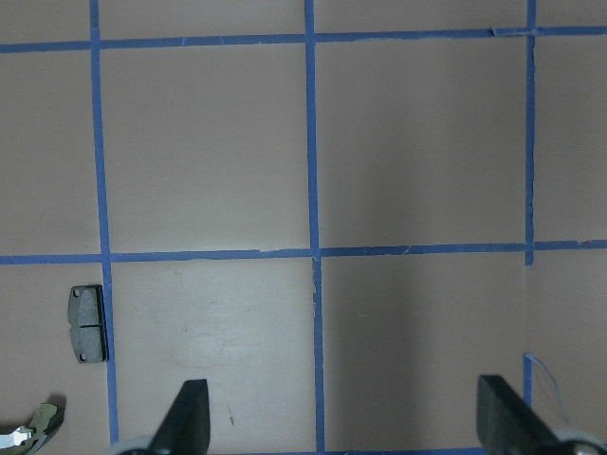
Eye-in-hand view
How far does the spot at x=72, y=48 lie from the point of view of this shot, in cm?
49 centimeters.
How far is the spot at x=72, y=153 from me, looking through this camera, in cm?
50 centimeters.
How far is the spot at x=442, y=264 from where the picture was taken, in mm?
503 millimeters.
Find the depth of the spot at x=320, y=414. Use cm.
51 centimeters.
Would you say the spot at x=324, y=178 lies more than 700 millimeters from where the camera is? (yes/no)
No.
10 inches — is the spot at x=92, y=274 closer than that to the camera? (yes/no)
No.
